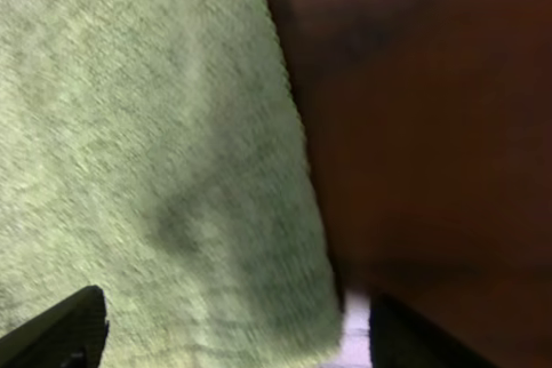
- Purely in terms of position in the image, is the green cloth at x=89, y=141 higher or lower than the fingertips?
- higher
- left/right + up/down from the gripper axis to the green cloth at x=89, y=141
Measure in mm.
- 46 mm to the left / 35 mm up
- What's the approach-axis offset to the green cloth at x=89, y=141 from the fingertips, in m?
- 0.038 m
